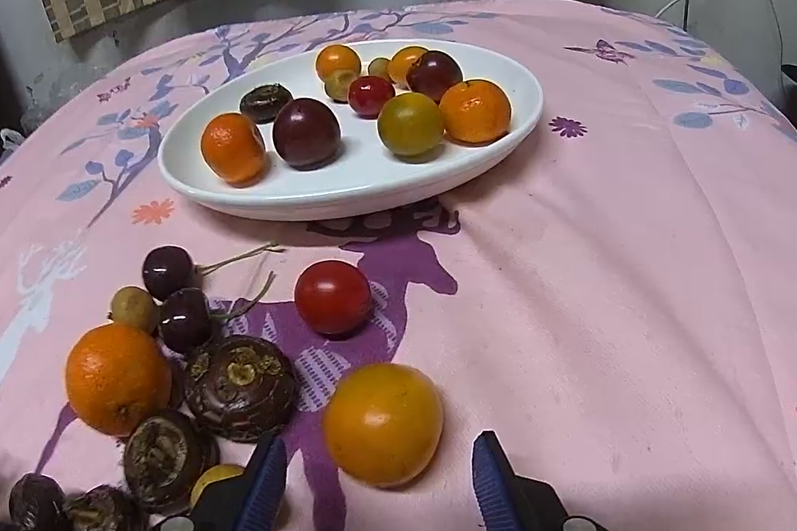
Tell me if the orange-yellow fruit @ (384, 412) would slide into a 80mm opening without touching the sides.
A) No
B) Yes
Answer: B) Yes
As seen in the photo, which lies farther from the camera: the yellow-green fruit @ (131, 307) or the orange-yellow fruit @ (384, 412)?
A) the yellow-green fruit
B) the orange-yellow fruit
Answer: A) the yellow-green fruit
Which is more close to camera, the white plate or the orange fruit @ (115, 370)?
A) the white plate
B) the orange fruit
Answer: B) the orange fruit
